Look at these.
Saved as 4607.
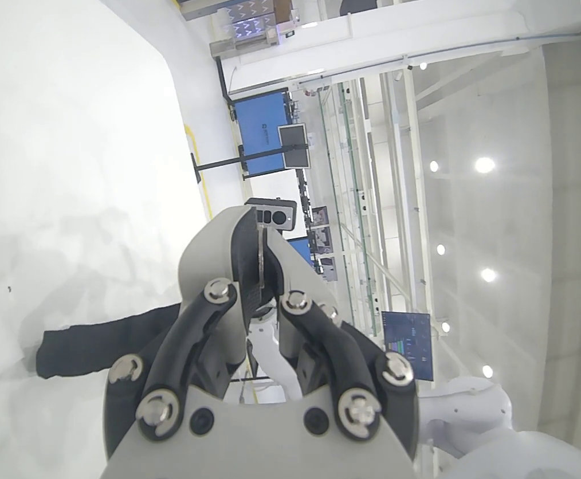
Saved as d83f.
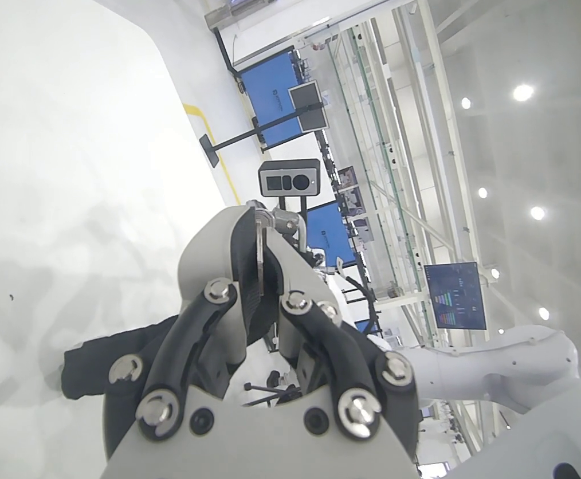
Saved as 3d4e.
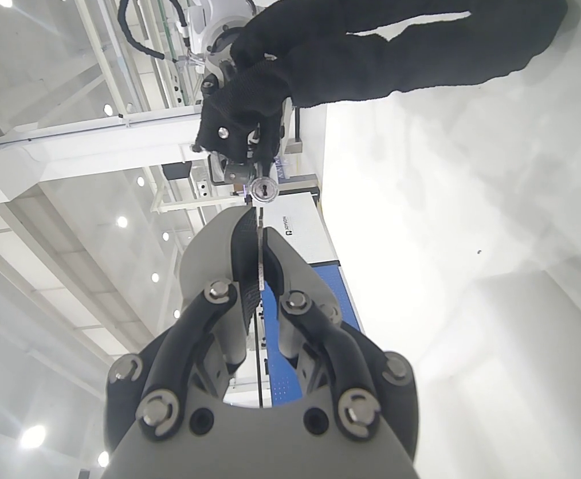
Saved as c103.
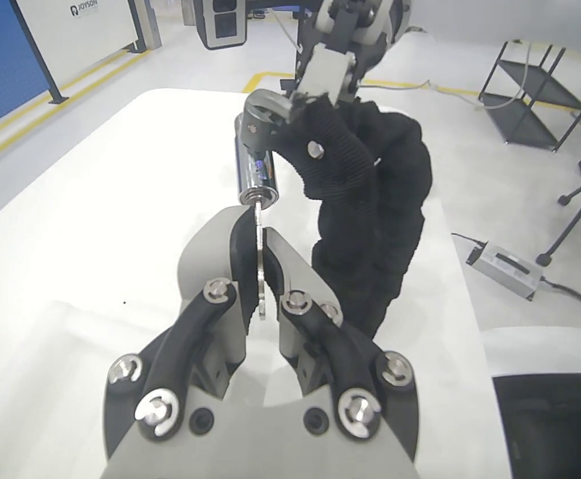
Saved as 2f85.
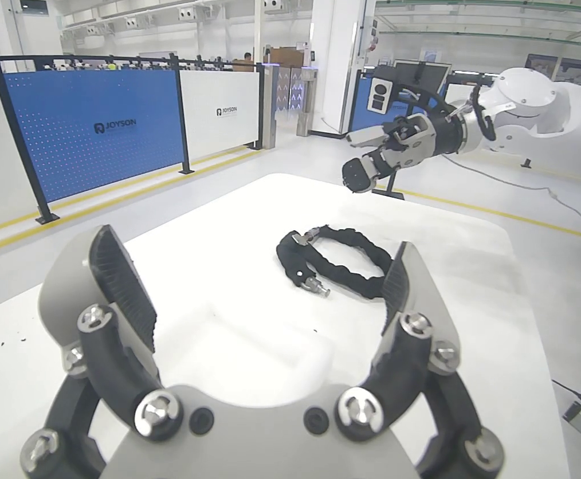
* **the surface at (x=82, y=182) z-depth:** 211 cm.
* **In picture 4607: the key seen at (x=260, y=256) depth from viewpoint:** 13 cm.
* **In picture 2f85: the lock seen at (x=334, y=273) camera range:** 41 cm.
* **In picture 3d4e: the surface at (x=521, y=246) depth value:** 20 cm.
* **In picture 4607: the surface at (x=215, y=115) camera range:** 378 cm.
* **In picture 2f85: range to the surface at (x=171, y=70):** 243 cm.
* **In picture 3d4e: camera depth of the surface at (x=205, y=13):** 27 cm.
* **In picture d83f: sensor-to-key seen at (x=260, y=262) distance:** 13 cm.
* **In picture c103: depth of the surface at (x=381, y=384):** 7 cm.
